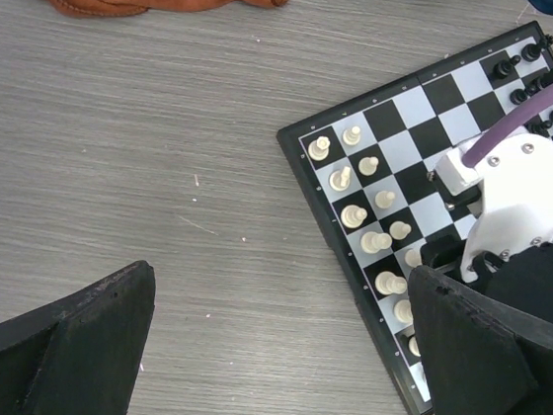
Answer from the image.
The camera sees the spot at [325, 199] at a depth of 37.4 cm.
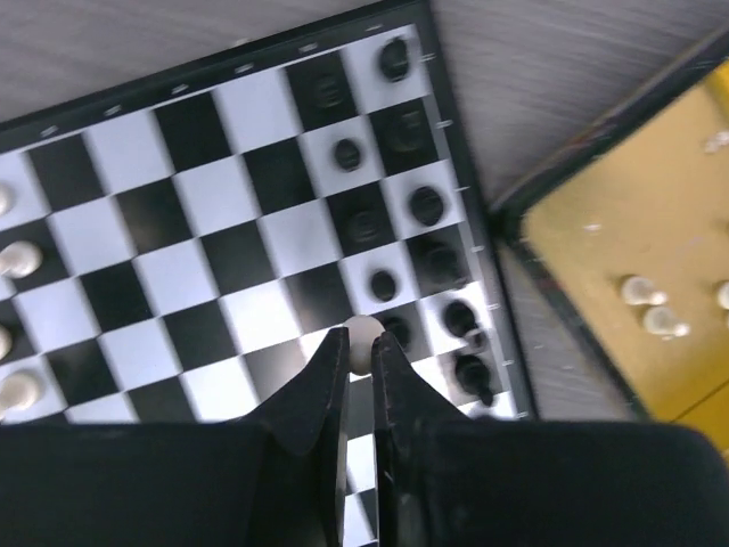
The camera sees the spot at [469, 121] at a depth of 25.4 cm.
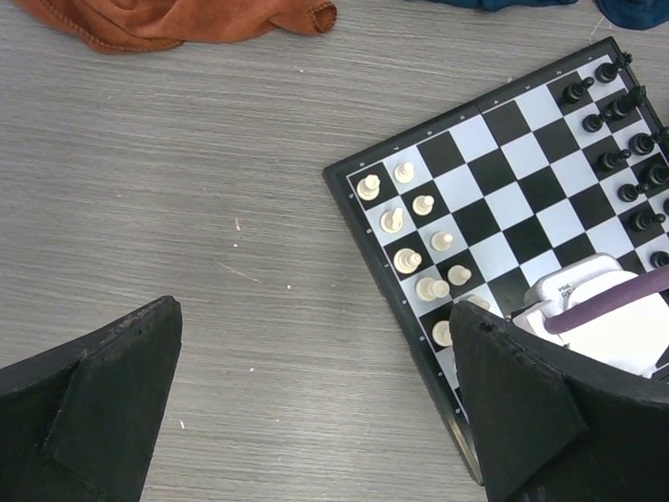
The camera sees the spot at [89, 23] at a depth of 36.4 cm.
